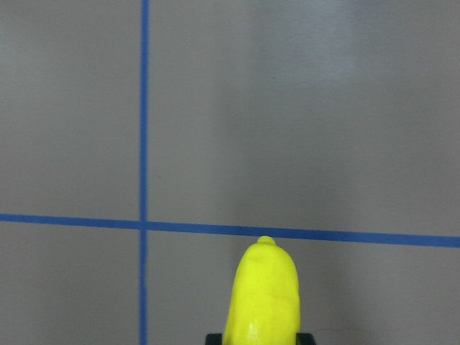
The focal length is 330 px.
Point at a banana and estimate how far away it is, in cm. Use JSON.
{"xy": [264, 312], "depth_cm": 16.0}
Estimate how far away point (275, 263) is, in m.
0.18
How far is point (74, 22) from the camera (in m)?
0.44
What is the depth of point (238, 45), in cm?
37.4
